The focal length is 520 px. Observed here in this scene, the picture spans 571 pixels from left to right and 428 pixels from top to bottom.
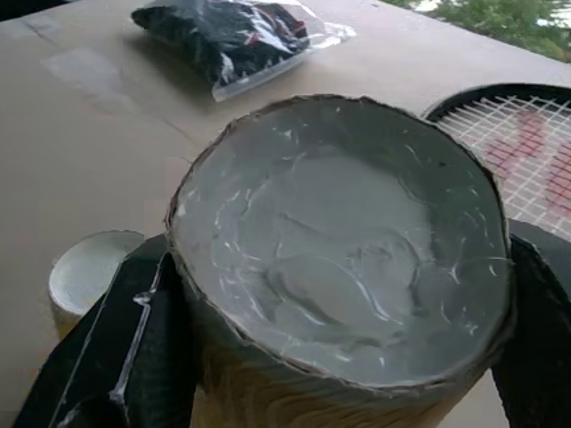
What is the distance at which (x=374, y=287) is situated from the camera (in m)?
0.079

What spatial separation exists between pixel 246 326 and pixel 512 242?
44mm

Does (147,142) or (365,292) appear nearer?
(365,292)

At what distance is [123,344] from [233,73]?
17.55 inches

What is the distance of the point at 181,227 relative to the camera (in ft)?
0.256

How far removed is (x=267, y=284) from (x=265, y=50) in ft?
1.513

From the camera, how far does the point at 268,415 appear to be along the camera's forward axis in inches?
3.08

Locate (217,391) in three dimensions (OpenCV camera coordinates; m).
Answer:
(-0.011, 0.028, 0.084)

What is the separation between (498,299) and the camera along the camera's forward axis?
76 mm

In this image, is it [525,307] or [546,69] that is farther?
[546,69]

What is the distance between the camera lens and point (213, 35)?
0.505m

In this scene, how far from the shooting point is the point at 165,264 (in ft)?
0.263

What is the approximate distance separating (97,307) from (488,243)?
5.8cm

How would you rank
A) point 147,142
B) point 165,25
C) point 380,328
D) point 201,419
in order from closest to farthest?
point 380,328, point 201,419, point 147,142, point 165,25

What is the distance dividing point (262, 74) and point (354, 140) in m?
0.432

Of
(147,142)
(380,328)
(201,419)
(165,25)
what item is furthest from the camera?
(165,25)

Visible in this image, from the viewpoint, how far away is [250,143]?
88 mm

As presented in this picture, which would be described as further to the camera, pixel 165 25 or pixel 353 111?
pixel 165 25

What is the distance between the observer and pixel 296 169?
8.9cm

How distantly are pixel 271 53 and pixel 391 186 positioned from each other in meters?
0.448

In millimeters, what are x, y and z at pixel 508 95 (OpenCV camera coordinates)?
(203, -108, 465)

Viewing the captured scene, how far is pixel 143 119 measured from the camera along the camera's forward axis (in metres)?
0.470

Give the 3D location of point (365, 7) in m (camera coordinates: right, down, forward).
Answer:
(0.107, -0.276, 0.676)
